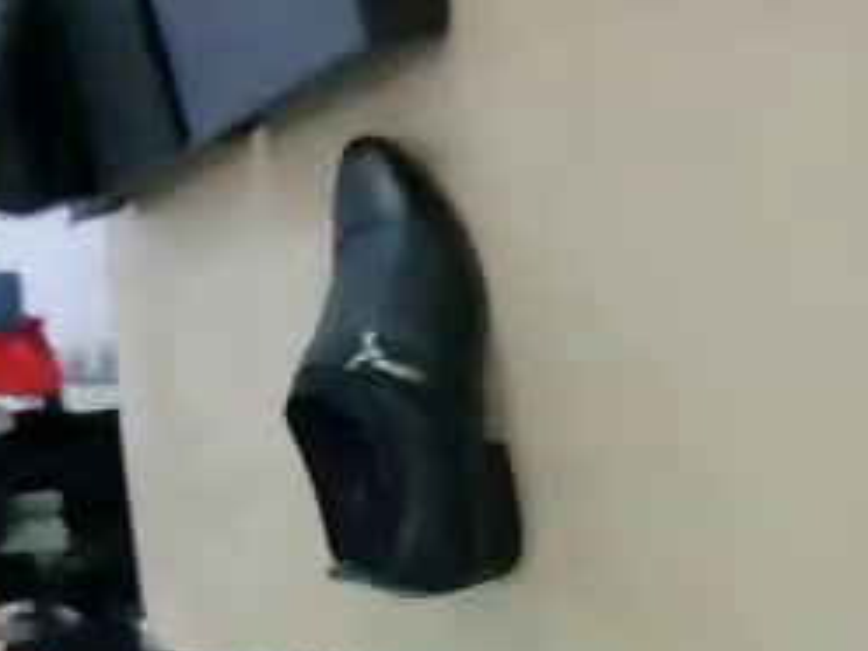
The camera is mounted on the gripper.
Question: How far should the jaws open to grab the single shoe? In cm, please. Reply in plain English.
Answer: I'd put it at 10.8 centimeters.

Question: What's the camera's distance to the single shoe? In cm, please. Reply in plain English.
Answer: About 66.2 centimeters from the camera.

